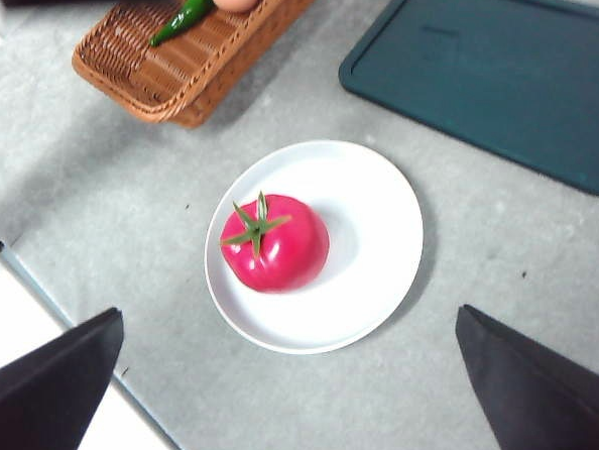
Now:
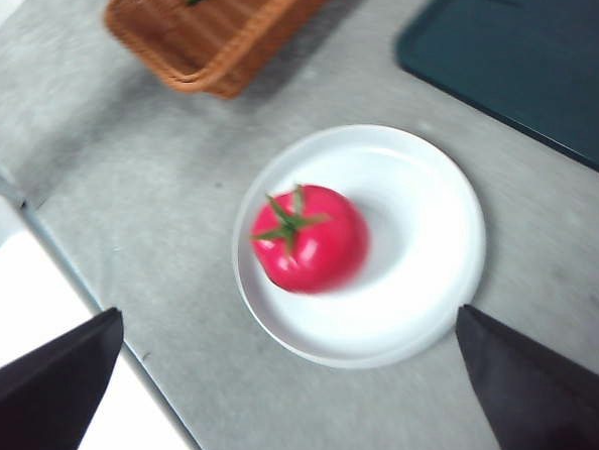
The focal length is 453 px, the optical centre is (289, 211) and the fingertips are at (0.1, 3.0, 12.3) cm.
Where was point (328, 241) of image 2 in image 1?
[291, 242]
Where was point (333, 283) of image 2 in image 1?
[297, 280]
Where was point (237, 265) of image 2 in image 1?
[208, 276]
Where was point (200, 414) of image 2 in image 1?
[180, 419]
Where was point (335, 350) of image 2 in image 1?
[303, 341]
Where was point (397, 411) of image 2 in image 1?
[362, 390]
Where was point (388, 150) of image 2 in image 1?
[339, 161]
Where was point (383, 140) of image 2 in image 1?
[335, 153]
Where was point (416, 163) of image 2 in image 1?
[364, 170]
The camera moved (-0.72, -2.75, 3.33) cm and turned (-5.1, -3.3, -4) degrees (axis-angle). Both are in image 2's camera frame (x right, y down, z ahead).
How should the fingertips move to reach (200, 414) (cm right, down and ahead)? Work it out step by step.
In image 1: (180, 419)
Lens distortion: small
Without the rotation = (180, 419) rotated by (5.1, 3.3, 4) degrees = (198, 363)
Shift in y = 363 - 414 = -51 px
Pixels from centre = 363 - 211 = 152 px
Depth = (focal length * move down - pixels from centre * move ahead) / shift = (453 * (-2.75) - 152 * 3.33) / (-51) = (-1245.75 - 506.16) / (-51) = -1751.91 / (-51) = 34.4 cm
Right of the camera ~ -6.7 cm
Down from the camera ~ 15.3 cm
Offset = (right, down, depth) - fingertips = (-6.7, 15.3, 34.4) - (0.1, 3.0, 12.3) = (-6.8, 12.3, 22.1) cm
Between the fingers? no
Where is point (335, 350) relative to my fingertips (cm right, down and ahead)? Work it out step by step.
In image 1: (303, 341)
Lens distortion: small
Without the rotation = (303, 341) rotated by (5.1, 3.3, 4) degrees = (321, 300)
Shift in y = 300 - 350 = -50 px
Pixels from centre = 300 - 211 = 89 px
Depth = (focal length * move down - pixels from centre * move ahead) / shift = (453 * (-2.75) - 89 * 3.33) / (-50) = (-1245.75 - 296.37) / (-50) = -1542.12 / (-50) = 30.8 cm
Right of the camera = (x - centre x) * depth / focal length = (335 - 289) * 30.8 / 453 = 3.1 cm
Down from the camera = (y - centre y) * depth / focal length = (350 - 211) * 30.8 / 453 = 9.5 cm
Offset = (right, down, depth) - fingertips = (3.1, 9.5, 30.8) - (0.1, 3.0, 12.3) = (3.0, 6.5, 18.5) cm
Between the fingers? no
